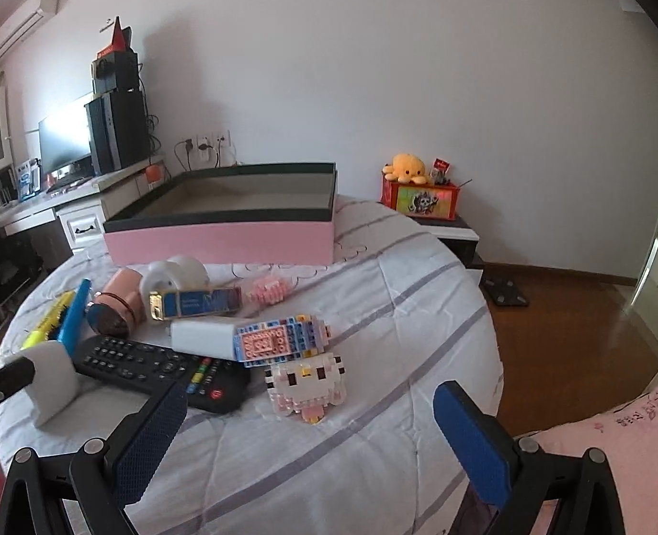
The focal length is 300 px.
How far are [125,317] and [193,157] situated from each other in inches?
53.65

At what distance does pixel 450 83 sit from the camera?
44.76 inches

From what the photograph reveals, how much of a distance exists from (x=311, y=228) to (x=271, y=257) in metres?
0.052

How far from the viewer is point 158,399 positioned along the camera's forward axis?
0.267 feet

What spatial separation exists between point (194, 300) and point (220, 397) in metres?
0.078

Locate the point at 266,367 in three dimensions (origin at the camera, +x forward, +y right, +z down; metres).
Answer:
(0.182, -0.040, 0.065)

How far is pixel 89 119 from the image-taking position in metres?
0.840

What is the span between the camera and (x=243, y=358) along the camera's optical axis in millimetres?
156

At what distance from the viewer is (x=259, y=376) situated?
0.572ft

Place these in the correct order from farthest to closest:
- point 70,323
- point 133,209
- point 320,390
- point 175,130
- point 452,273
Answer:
point 175,130
point 133,209
point 452,273
point 70,323
point 320,390

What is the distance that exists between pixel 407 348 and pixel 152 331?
0.200m

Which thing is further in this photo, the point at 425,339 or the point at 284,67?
the point at 284,67

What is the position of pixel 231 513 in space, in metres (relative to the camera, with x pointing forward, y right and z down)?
(0.095, -0.044, 0.112)

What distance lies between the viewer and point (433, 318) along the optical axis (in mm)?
224

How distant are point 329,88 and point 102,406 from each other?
4.564 feet

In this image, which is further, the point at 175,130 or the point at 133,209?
the point at 175,130

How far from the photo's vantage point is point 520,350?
1.116 metres

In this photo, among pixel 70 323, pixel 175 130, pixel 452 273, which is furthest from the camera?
pixel 175 130

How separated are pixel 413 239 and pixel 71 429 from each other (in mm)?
382

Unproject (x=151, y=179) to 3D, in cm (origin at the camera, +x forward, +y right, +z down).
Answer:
(106.8, -75.2, -40.2)

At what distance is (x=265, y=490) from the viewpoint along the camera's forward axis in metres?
0.108

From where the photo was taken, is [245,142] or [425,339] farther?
[245,142]

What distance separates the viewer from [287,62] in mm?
1104
